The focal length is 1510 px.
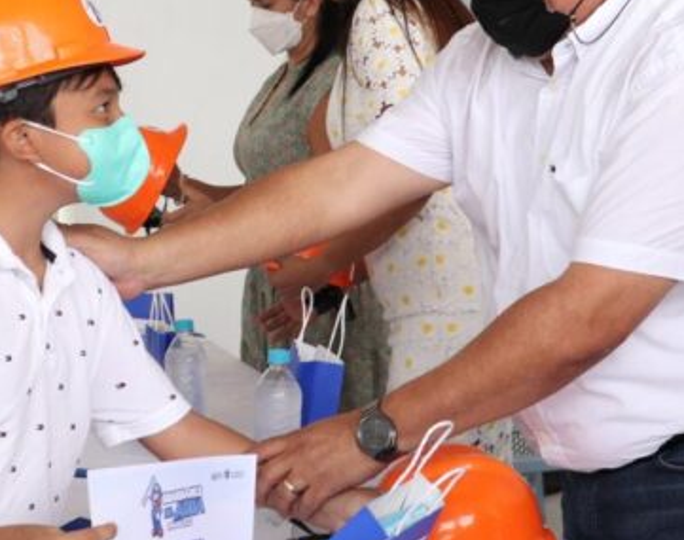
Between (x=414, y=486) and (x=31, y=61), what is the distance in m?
0.61

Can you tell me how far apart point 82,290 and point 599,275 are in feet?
1.95

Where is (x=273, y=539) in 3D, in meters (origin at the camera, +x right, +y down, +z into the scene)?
(-0.09, 0.36, 2.02)

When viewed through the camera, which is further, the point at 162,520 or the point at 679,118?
the point at 679,118

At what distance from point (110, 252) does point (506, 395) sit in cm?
66

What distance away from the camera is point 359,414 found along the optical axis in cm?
181

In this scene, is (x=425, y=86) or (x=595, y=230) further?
(x=425, y=86)

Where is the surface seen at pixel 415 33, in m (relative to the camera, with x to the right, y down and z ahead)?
(0.14, -0.44, 2.81)

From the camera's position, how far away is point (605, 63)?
1.87 m

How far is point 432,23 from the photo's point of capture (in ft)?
9.33

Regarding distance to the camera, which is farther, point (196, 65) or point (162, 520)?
point (196, 65)

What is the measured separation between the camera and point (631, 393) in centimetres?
182

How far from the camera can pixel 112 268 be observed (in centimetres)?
215

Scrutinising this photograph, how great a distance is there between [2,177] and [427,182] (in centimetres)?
76

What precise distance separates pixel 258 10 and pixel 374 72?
2.70ft

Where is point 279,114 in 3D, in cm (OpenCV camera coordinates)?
(-14, -35, 339)

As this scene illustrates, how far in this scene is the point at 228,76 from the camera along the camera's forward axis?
598 cm

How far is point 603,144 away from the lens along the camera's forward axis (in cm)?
182

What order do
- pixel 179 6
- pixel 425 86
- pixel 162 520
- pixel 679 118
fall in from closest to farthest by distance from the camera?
pixel 162 520 < pixel 679 118 < pixel 425 86 < pixel 179 6

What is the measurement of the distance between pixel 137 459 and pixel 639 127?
44.2 inches

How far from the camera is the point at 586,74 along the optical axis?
1.88 meters

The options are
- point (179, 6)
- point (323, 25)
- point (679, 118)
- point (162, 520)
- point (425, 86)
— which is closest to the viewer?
point (162, 520)

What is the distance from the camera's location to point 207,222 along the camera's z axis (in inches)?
89.6
